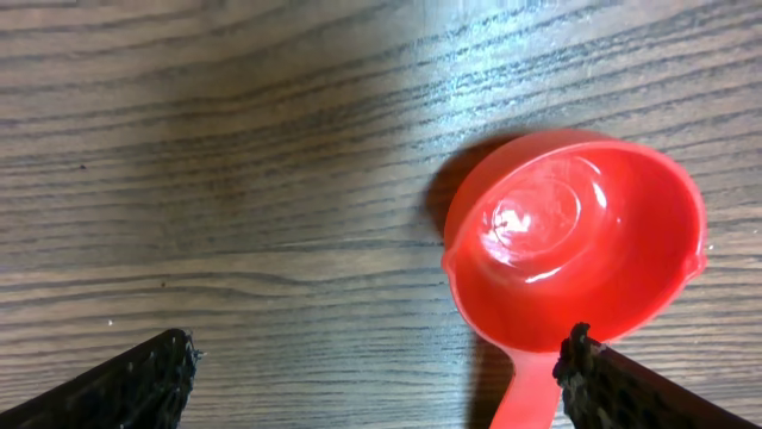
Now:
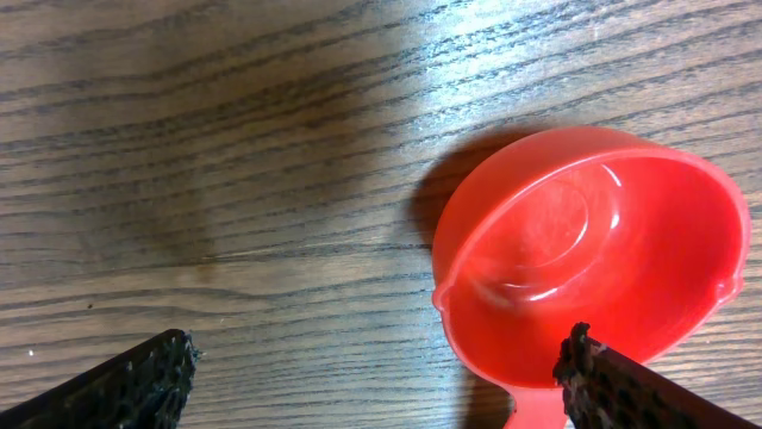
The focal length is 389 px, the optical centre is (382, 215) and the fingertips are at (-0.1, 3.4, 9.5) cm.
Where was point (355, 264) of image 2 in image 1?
[385, 258]
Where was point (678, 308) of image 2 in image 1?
[654, 286]
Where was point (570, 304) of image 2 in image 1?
[566, 286]
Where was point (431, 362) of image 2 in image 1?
[446, 349]
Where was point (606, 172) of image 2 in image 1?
[589, 167]
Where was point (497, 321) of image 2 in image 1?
[500, 295]
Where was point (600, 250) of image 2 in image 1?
[591, 238]
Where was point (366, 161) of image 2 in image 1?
[397, 170]
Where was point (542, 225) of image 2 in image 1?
[539, 216]
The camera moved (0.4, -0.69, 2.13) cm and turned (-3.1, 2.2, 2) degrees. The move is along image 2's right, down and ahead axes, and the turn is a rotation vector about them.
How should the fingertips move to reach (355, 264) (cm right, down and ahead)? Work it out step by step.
Match in image 1: (385, 258)
Lens distortion: small
Without the rotation = (385, 258) rotated by (3.1, -2.2, -2) degrees = (371, 237)
Shift in y = 237 - 264 = -27 px
Pixels from centre = 237 - 215 = 22 px
Depth = (focal length × move down - pixels from centre × move ahead) / shift = (389 × (-0.69) - 22 × 2.13) / (-27) = (-268.41 - 46.86) / (-27) = -315.27 / (-27) = 11.7 cm
Right of the camera = (x - centre x) × depth / focal length = (355 - 382) × 11.7 / 389 = -0.8 cm
Down from the camera = (y - centre y) × depth / focal length = (264 - 215) × 11.7 / 389 = 1.5 cm
From the fingertips = (right, down, depth) - fingertips = (-0.8, 1.5, 11.7) - (-0.1, 3.4, 9.5) = (-0.7, -1.9, 2.2) cm
Would the fingertips close on that exact spot? no
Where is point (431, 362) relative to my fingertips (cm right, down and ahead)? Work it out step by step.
Match in image 1: (446, 349)
Lens distortion: small
Without the rotation = (446, 349) rotated by (3.1, -2.2, -2) degrees = (434, 323)
Shift in y = 323 - 362 = -39 px
Pixels from centre = 323 - 215 = 108 px
Depth = (focal length × move down - pixels from centre × move ahead) / shift = (389 × (-0.69) - 108 × 2.13) / (-39) = (-268.41 - 230.04) / (-39) = -498.45 / (-39) = 12.8 cm
Right of the camera = (x - centre x) × depth / focal length = (431 - 382) × 12.8 / 389 = 1.6 cm
Down from the camera = (y - centre y) × depth / focal length = (362 - 215) × 12.8 / 389 = 4.8 cm
From the fingertips = (right, down, depth) - fingertips = (1.6, 4.8, 12.8) - (-0.1, 3.4, 9.5) = (1.7, 1.4, 3.3) cm
Would the fingertips close on that exact spot? no
